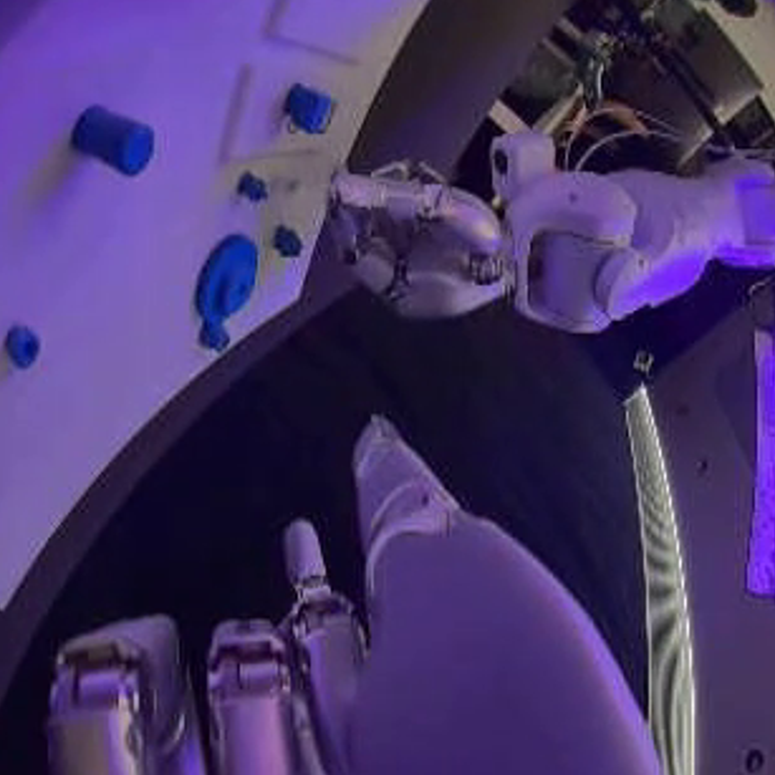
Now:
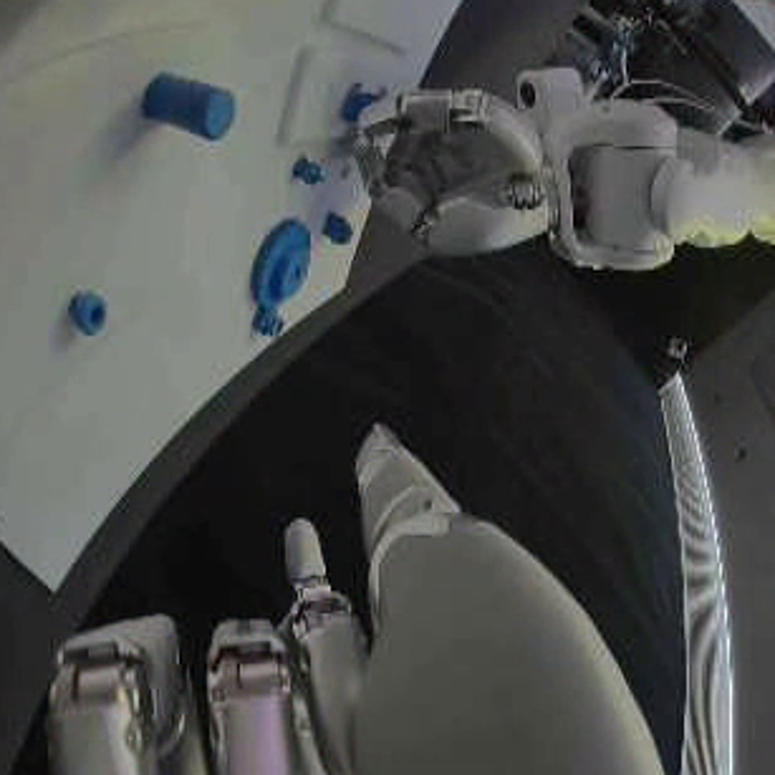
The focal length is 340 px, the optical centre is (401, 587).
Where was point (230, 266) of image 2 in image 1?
[170, 284]
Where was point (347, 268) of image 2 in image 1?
[300, 280]
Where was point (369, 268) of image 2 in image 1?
[326, 280]
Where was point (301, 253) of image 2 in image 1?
[248, 267]
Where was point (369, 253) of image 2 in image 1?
[325, 266]
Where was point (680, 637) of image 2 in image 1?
[642, 646]
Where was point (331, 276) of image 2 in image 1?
[282, 288]
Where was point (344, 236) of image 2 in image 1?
[295, 248]
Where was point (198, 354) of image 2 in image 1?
[138, 375]
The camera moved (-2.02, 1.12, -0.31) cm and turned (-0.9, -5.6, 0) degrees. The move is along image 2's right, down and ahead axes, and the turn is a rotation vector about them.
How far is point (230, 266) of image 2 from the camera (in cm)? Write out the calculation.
In image 1: (170, 284)
Lens distortion: too large to triangulate
Depth ≈ 16.8 cm
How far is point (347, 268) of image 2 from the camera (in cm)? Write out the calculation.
In image 1: (300, 280)
Lens distortion: too large to triangulate
Depth ≈ 32.7 cm
